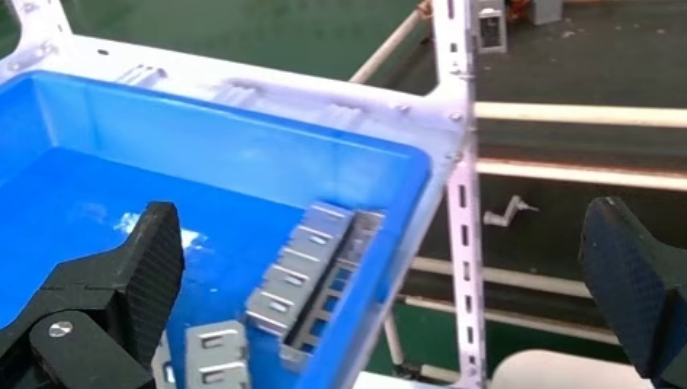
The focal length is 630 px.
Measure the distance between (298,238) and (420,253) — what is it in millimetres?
1045

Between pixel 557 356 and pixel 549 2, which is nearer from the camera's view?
pixel 557 356

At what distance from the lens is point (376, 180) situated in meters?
0.453

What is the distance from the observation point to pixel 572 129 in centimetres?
104.0

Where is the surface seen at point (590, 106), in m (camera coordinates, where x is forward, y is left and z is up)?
(0.997, -0.392, 0.139)

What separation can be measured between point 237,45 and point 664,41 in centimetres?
291.8

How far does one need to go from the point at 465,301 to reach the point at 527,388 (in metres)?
0.114

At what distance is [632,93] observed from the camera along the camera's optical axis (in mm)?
1100

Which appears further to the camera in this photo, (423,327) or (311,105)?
(423,327)

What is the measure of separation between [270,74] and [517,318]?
874mm

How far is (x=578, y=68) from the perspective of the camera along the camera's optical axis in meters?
1.232

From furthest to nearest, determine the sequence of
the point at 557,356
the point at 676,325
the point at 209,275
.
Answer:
the point at 557,356 > the point at 209,275 > the point at 676,325

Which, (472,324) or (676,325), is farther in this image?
(472,324)

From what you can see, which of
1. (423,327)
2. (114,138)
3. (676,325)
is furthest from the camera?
(423,327)

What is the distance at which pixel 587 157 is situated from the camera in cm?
103.4

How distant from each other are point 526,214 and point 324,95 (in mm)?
987

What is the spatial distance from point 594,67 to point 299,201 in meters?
0.937

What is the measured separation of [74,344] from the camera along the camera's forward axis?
102 mm

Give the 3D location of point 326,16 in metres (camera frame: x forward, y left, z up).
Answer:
(4.090, 0.111, 1.155)

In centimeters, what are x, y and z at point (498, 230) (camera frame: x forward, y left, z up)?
(145.7, -35.8, -8.2)

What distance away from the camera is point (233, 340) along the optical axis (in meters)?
0.375

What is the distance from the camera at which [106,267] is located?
126mm

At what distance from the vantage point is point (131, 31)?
4.125 m
